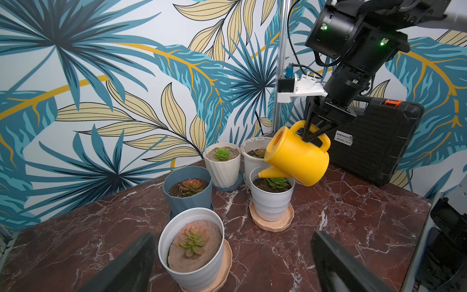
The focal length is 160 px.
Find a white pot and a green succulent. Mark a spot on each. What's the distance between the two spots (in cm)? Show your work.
White pot: pixel (271, 203), depth ≈ 43.9 cm
Green succulent: pixel (279, 184), depth ≈ 47.6 cm
Difference across the image ≈ 5.2 cm
Depth difference = 47.6 - 43.9 = 3.7 cm
Distance = sqrt(difference across the image^2 + depth difference^2) = sqrt(5.2^2 + 3.7^2) = 6.4 cm
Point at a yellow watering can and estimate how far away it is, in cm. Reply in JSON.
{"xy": [299, 160], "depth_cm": 36.4}
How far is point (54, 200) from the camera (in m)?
0.53
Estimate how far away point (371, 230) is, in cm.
46.1
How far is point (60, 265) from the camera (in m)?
0.40
